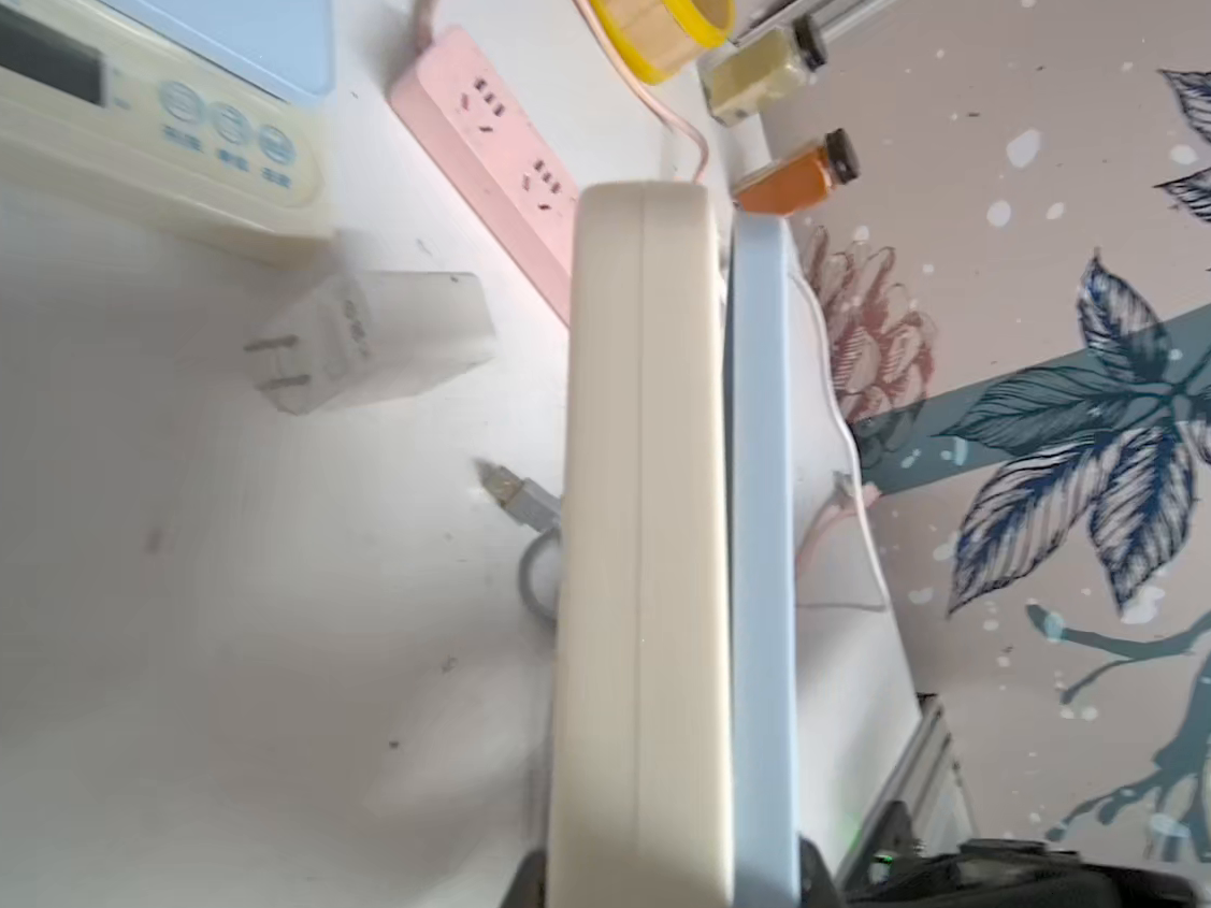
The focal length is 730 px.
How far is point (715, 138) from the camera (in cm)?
66.7
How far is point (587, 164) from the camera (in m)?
0.463
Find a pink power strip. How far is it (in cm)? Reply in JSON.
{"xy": [451, 98], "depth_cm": 32.1}
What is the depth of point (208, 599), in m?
0.213
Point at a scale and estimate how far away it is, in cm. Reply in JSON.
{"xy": [57, 13], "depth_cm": 19.9}
